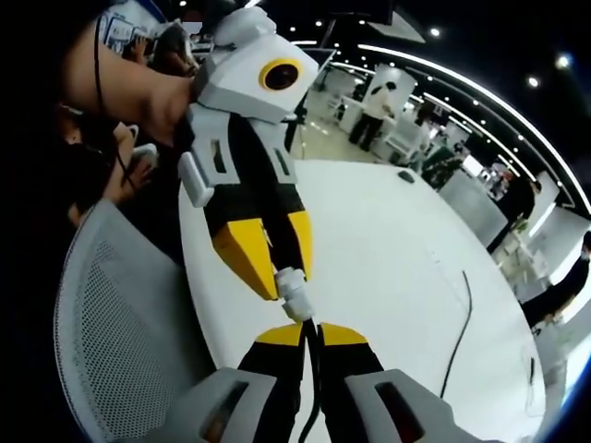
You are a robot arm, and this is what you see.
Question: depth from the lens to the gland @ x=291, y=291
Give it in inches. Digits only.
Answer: 4.2

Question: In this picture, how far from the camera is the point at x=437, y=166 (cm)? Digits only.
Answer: 206.2

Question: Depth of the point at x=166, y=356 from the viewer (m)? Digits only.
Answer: 0.162

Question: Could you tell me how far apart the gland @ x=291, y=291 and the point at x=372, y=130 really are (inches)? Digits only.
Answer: 150.0

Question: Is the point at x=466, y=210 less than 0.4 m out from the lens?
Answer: no

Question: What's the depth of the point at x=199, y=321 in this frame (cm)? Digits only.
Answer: 22.7

